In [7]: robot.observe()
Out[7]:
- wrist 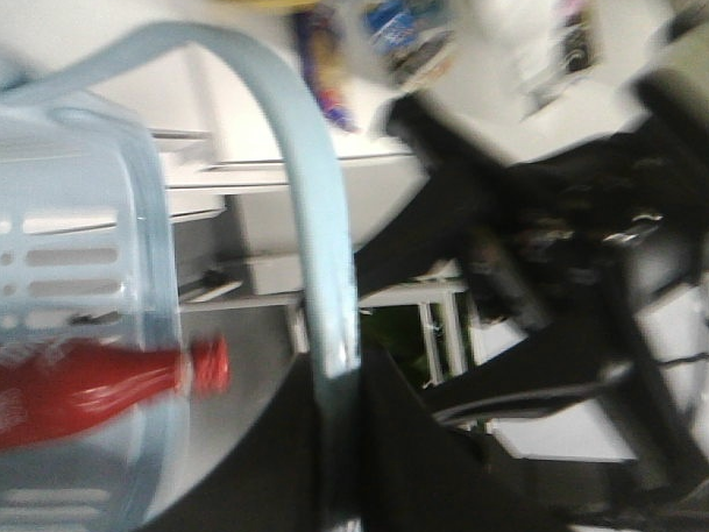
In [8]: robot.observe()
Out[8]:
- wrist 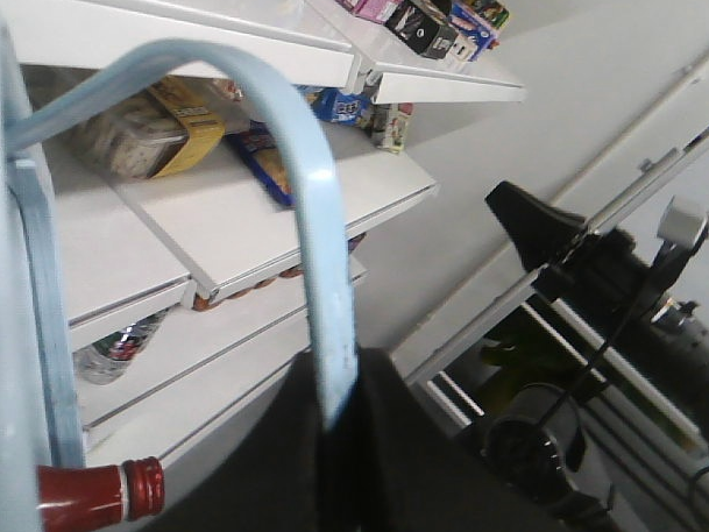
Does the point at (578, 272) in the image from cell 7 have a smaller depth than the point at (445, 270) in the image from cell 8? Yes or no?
Yes.
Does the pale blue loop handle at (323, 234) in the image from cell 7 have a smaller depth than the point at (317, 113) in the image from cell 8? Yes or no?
Yes.
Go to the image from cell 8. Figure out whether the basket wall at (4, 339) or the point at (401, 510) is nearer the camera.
The point at (401, 510).
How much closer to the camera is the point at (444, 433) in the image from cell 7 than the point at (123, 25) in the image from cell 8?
19.2 centimetres.
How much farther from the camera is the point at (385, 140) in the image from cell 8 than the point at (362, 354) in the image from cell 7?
114.9 centimetres.
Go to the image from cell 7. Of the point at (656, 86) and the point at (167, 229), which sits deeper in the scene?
The point at (167, 229).
